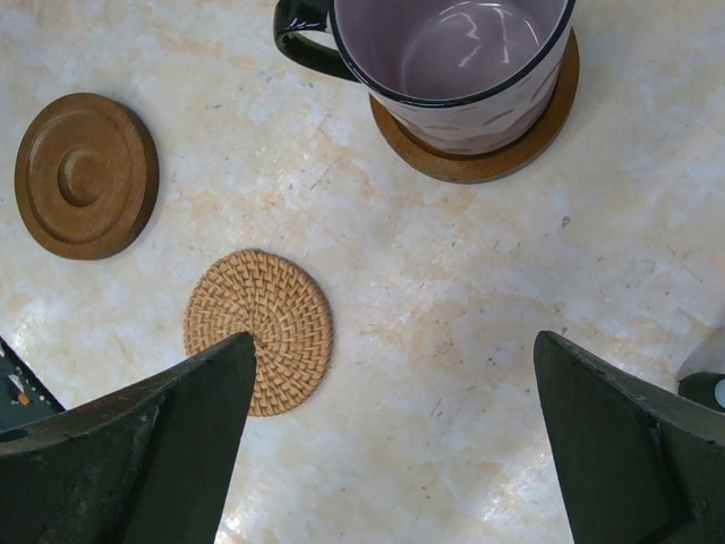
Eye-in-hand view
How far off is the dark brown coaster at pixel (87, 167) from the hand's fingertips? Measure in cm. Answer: 28.5 centimeters.
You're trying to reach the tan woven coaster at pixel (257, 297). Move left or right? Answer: Left.
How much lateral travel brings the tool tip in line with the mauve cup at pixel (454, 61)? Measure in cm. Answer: 2.9 centimeters to the right.
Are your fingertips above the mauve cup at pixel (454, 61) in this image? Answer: No.
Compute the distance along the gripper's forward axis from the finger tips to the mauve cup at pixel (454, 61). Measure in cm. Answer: 17.0 centimeters.
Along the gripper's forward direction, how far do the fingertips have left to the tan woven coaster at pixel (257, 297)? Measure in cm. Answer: 9.8 centimeters.
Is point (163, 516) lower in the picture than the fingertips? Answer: Yes.
